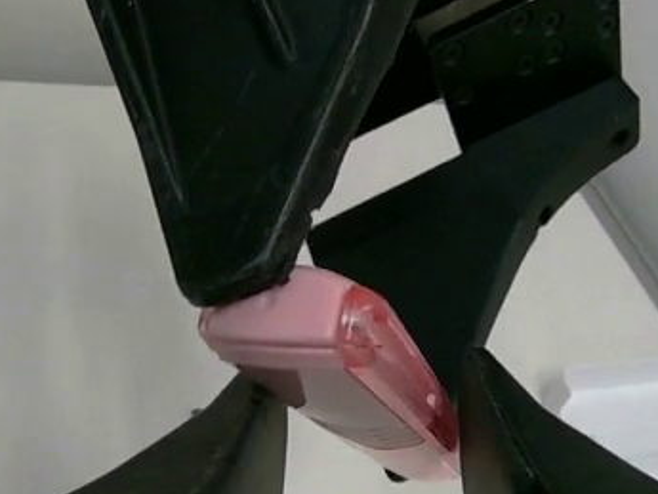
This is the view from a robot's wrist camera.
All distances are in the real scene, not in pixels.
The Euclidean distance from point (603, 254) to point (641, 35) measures 10 inches.
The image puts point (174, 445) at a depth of 4 inches.
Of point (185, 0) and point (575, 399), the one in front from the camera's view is point (185, 0).
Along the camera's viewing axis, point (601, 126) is 8 inches out.
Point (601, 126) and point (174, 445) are 6 inches apart.
